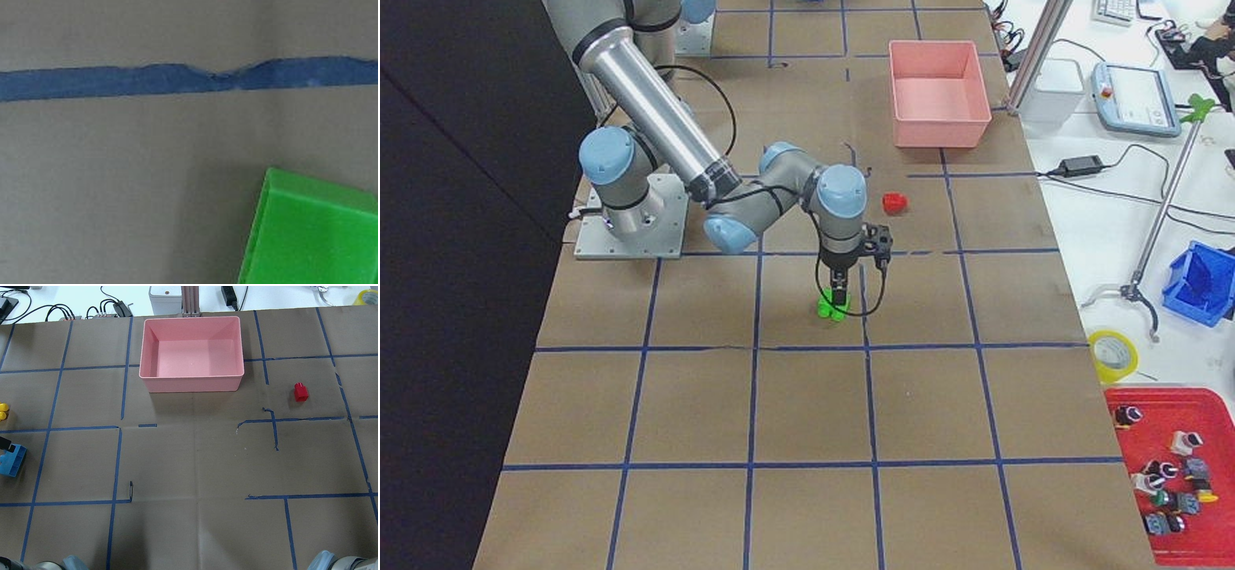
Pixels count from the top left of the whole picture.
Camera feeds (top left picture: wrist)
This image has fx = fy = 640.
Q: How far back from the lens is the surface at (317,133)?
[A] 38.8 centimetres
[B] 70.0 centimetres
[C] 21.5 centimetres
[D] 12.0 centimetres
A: [C]
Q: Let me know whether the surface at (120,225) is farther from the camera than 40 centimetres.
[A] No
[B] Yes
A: [A]
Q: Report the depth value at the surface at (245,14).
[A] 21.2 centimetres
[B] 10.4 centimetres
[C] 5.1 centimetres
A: [A]
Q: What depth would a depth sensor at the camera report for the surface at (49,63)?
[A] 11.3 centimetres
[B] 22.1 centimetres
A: [B]
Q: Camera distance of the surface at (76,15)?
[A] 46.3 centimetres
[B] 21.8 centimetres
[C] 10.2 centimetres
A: [B]
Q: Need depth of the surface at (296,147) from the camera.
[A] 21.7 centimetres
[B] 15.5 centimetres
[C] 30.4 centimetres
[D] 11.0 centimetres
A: [A]
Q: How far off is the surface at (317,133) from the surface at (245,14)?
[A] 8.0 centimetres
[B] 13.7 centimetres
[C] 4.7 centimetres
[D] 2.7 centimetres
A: [C]
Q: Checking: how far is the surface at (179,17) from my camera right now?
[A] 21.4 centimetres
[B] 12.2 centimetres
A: [A]
